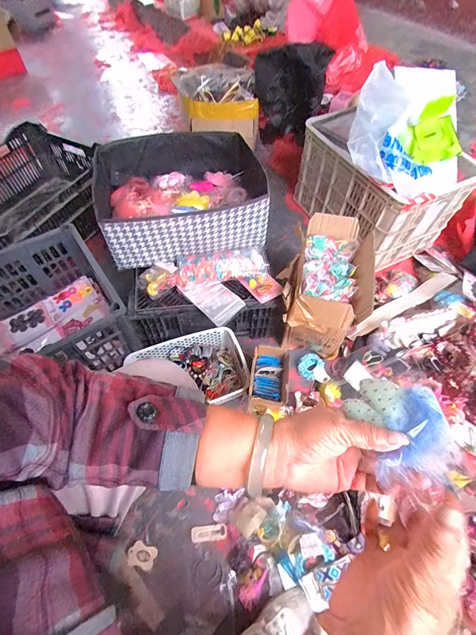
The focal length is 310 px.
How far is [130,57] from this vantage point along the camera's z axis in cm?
218.4

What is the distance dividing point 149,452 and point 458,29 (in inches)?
108.21

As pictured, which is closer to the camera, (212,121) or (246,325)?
(246,325)

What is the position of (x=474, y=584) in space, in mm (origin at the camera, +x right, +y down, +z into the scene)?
(485, 546, 628)

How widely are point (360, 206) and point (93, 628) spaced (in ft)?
3.538

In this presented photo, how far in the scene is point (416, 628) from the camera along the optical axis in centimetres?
19.2

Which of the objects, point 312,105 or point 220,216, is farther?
point 312,105

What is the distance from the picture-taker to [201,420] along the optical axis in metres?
0.281

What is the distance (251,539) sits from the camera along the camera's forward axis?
0.653m

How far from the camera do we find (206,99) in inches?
48.45

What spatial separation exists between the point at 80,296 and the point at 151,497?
57.9cm

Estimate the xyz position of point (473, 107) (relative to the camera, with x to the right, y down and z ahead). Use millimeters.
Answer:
(1026, -917, 1338)

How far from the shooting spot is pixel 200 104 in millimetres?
1166

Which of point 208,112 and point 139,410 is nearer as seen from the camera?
point 139,410

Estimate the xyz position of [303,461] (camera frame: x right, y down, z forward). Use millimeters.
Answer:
(59, 130, 276)

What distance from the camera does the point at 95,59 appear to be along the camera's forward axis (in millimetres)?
2077

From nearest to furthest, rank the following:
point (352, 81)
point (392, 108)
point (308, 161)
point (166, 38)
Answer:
point (392, 108) < point (308, 161) < point (352, 81) < point (166, 38)

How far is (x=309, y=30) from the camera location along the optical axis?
1263 millimetres

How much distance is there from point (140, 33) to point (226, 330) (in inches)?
90.74

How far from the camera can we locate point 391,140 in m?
0.781

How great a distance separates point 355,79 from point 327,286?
3.633 feet

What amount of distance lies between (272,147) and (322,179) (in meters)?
0.537

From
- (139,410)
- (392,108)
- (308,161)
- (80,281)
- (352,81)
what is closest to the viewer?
(139,410)
